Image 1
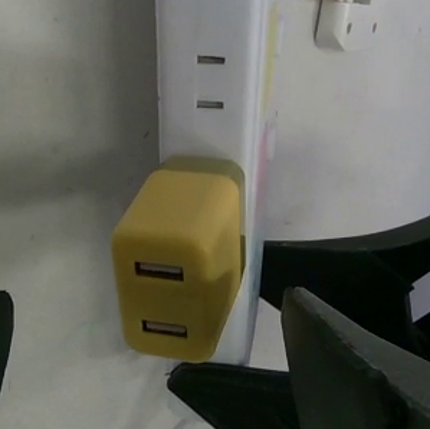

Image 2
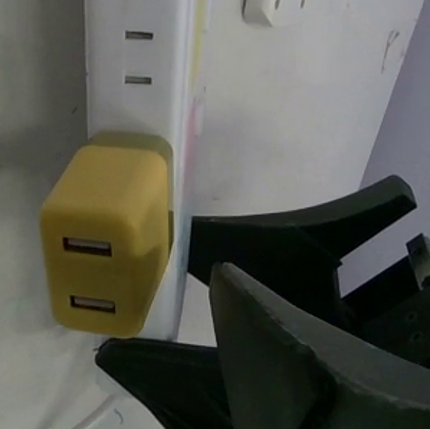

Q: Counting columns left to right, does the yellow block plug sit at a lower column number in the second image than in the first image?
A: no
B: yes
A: B
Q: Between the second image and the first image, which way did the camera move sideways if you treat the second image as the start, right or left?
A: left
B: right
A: A
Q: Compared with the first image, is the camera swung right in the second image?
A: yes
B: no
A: A
